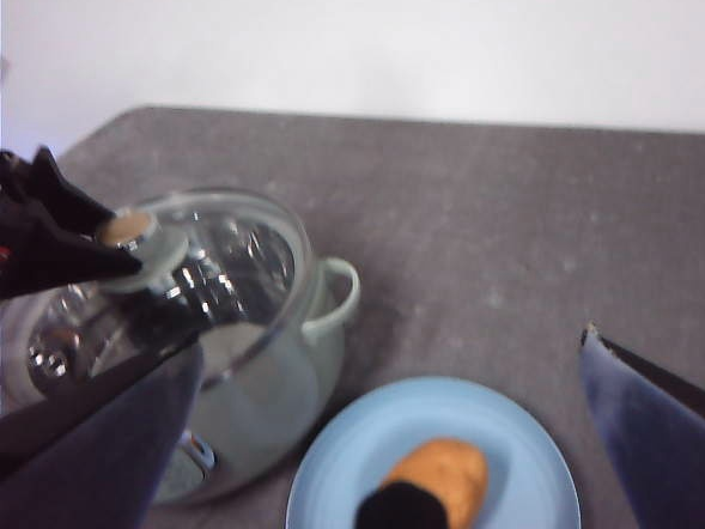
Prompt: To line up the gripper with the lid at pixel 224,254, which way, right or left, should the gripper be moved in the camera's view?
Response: Left

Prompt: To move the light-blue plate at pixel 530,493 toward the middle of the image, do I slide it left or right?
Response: Left

